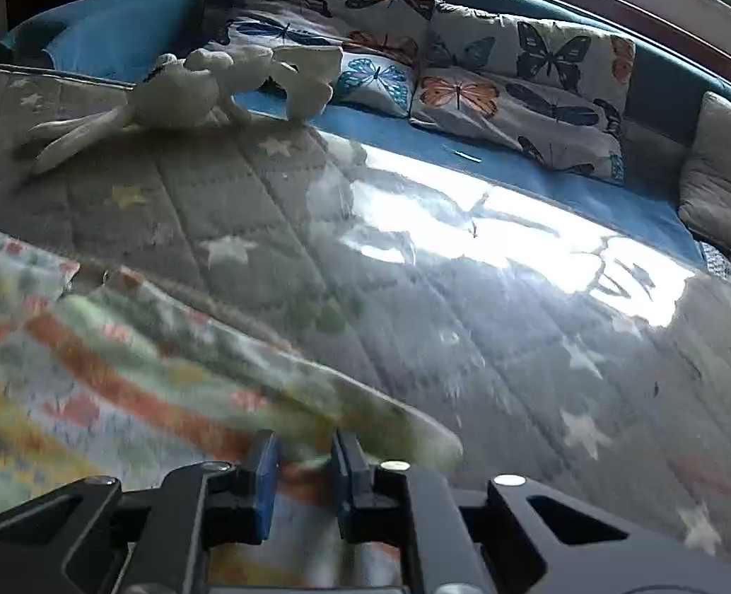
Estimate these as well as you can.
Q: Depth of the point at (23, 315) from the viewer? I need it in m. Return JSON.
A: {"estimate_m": 0.183}
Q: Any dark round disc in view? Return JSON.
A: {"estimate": false}
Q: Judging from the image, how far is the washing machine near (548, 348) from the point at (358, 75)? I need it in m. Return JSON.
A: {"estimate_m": null}
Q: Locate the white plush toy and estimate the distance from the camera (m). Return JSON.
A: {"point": [191, 95], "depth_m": 0.305}
